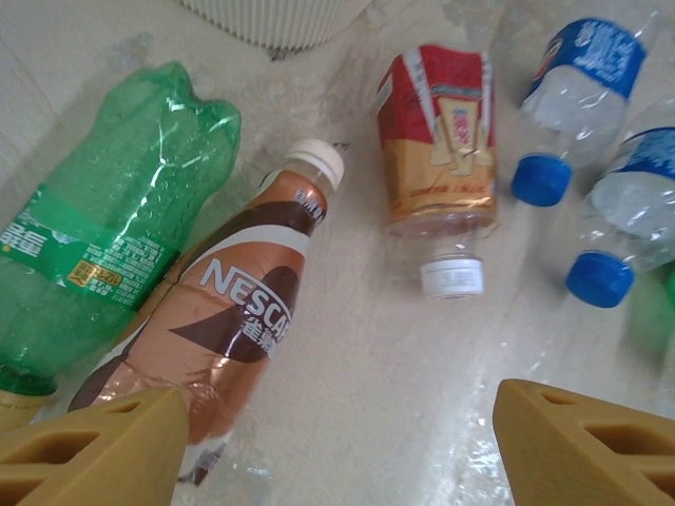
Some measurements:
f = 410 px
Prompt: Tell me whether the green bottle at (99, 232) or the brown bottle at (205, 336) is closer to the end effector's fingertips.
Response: the brown bottle

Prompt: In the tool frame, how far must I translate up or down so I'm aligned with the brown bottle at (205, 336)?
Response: down: 2.2 centimeters

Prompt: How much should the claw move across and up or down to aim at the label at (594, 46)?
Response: right: 15.3 centimeters, then up: 7.5 centimeters

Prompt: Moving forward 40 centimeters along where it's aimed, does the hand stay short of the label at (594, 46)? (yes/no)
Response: no

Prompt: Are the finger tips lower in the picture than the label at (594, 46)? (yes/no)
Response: yes

